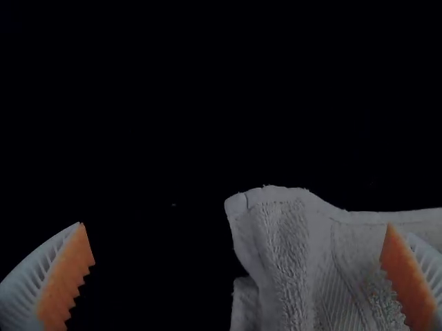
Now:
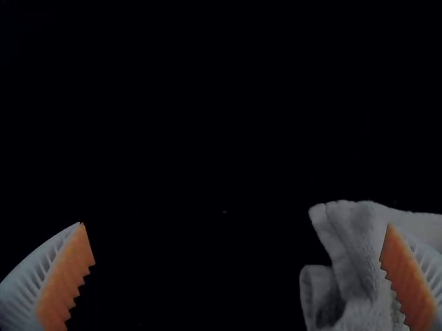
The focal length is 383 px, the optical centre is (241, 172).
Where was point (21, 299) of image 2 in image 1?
on the gripper
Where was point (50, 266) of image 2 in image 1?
on the gripper
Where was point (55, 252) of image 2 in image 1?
on the gripper
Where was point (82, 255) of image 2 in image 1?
on the gripper
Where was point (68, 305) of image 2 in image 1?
on the gripper
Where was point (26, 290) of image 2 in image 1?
on the gripper
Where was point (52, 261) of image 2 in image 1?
on the gripper
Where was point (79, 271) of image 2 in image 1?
on the gripper
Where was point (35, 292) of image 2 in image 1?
on the gripper
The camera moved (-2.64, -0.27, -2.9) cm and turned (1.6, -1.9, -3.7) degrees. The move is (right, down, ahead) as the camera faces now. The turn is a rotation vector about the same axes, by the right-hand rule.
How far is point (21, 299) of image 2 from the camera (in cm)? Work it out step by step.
Match in image 1: it moves with the camera, so can't triangulate
Depth ~ 8.1 cm
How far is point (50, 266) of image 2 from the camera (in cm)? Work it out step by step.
Match in image 1: it moves with the camera, so can't triangulate
Depth ~ 9.4 cm
